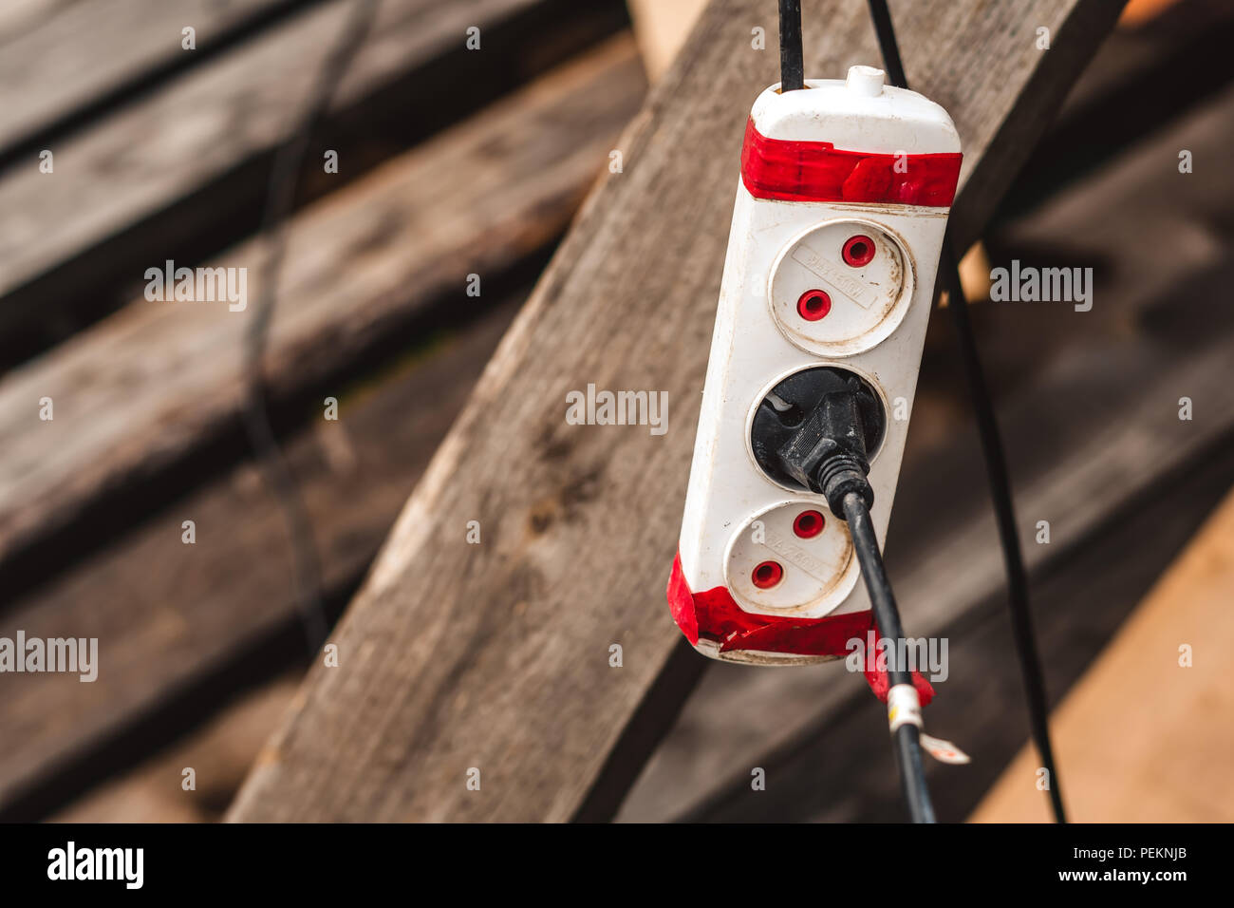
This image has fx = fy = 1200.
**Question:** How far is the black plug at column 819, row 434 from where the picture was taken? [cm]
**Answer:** Somewhere near 35.6 cm.

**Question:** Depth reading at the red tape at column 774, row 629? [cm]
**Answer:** Around 38.8 cm.

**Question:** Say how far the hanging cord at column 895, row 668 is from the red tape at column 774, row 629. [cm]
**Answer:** It comes to 7.8 cm.

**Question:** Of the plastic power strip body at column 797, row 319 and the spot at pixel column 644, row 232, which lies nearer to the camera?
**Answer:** The plastic power strip body at column 797, row 319 is closest.

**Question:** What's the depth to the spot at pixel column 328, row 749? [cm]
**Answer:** 51.8 cm.

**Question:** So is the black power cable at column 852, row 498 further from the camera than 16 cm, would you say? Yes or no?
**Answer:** Yes.

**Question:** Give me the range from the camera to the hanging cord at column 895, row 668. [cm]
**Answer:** I'd estimate 31.3 cm.

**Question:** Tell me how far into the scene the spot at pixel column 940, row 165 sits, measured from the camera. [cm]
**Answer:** Depth: 33.5 cm.

